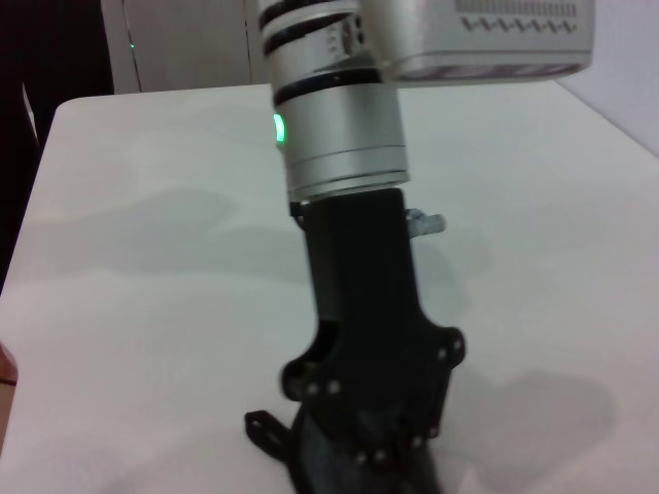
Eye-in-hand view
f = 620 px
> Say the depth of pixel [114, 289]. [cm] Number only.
44.9
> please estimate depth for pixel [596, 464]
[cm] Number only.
35.2
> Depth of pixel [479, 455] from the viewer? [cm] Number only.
35.3
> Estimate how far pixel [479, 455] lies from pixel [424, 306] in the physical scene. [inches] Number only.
4.8
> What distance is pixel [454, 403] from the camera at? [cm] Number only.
38.0
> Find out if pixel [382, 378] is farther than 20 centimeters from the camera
Yes
